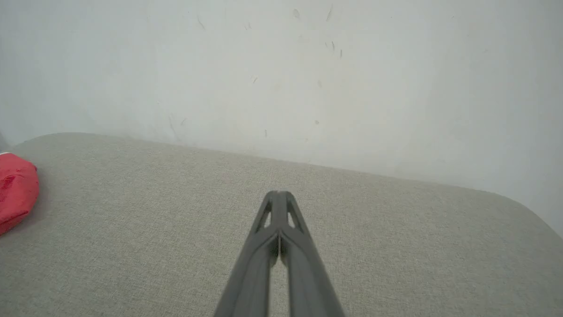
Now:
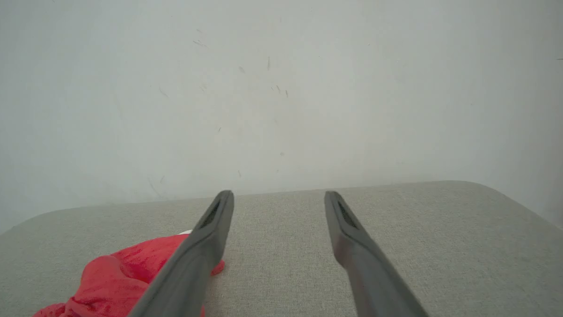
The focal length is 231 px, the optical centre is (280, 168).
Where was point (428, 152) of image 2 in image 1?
[474, 156]
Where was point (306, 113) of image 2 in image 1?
[355, 83]
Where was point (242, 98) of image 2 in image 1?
[288, 50]
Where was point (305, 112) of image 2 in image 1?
[355, 82]
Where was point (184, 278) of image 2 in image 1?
on the gripper
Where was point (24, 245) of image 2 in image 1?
[34, 164]
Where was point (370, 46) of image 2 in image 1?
[455, 20]
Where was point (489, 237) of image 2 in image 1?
[532, 269]
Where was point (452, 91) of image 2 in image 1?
[526, 96]
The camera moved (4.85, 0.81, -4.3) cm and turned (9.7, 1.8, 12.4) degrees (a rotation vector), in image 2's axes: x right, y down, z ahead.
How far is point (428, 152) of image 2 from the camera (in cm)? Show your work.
Match in image 1: (474, 156)
Lens distortion: too large to triangulate
Estimated depth: about 59.3 cm
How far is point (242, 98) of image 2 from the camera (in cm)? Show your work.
Match in image 1: (288, 50)
Lens distortion: small
Without the rotation = (288, 50) rotated by (-9.7, -1.8, -12.4) degrees = (261, 97)
Shift in x = 261 - 242 = 19 px
Pixels from centre = 261 - 280 = -19 px
Depth = (focal length * move right - pixels from centre * move ahead) / shift = (231 * 4.85 - (-19) * (-4.3)) / 19 = (1120.35 - 81.7) / 19 = 1038.65 / 19 = 54.7 cm
